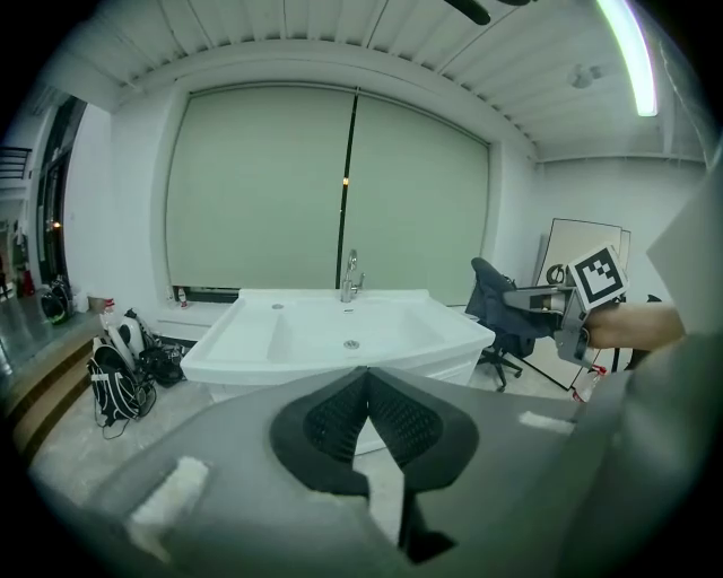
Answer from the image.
> Which is more close to camera, the surface at [408, 154] or the surface at [388, 305]?
(A) the surface at [388, 305]
(B) the surface at [408, 154]
(A)
> The surface at [451, 219] or the surface at [266, 401], farther from camera?
(A) the surface at [451, 219]
(B) the surface at [266, 401]
(A)
> How far is the surface at [495, 213] from where the picture was taken?
(A) 1.58 m
(B) 2.55 m
(A)
> How far back from the lens is the surface at [401, 251]?
(A) 6.22 m
(B) 3.12 m
(C) 0.79 m
(D) 1.57 m
(D)
> Can you tell how far the surface at [454, 375] is from the camera?
(A) 0.59 m
(B) 0.14 m
(C) 0.07 m
(D) 0.29 m
(A)
> Q: distance between the surface at [401, 251] and the surface at [495, 213]?
(A) 0.59 m
(B) 1.26 m
(C) 0.28 m
(B)
> how far is the surface at [266, 401] from the surface at [408, 154] in real life
(A) 1.85 m
(B) 3.54 m
(A)
